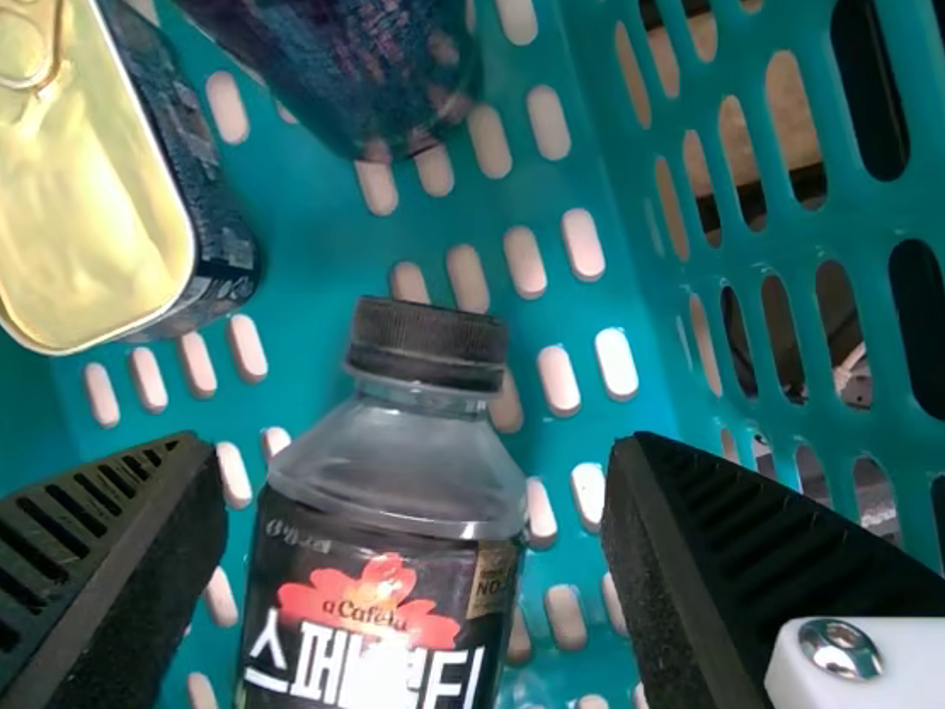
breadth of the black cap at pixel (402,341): 1.8 centimetres.
